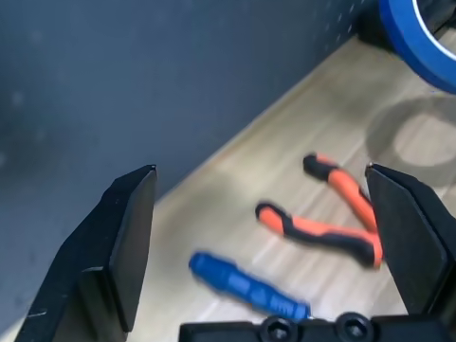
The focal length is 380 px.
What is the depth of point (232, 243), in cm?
28.2
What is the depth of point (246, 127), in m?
0.362
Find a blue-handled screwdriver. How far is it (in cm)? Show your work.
Position in the image: (219, 273)
Edge pixels: (245, 301), (256, 277)
Span in pixels = sqrt((256 - 245)^2 + (301 - 277)^2) = 26 px
Real span: about 1.6 cm
Depth = focal length * real span / span in pixels = 380 * 1.6 / 26 = 23.4 cm
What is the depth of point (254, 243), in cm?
28.1
